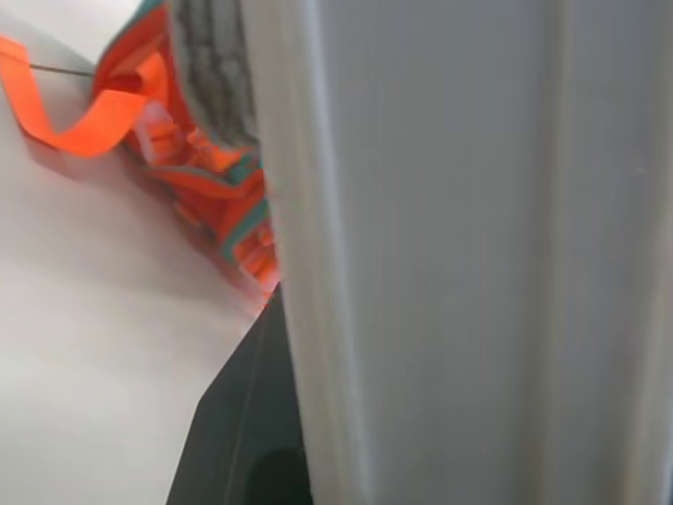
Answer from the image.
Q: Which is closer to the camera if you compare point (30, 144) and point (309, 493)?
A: Of the two, point (30, 144) and point (309, 493), the one nearest the camera is point (309, 493).
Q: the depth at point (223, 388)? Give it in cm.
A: The picture puts point (223, 388) at a depth of 6.7 centimeters.
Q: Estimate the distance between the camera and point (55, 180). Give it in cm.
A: The range from the camera to point (55, 180) is 30.5 centimeters.
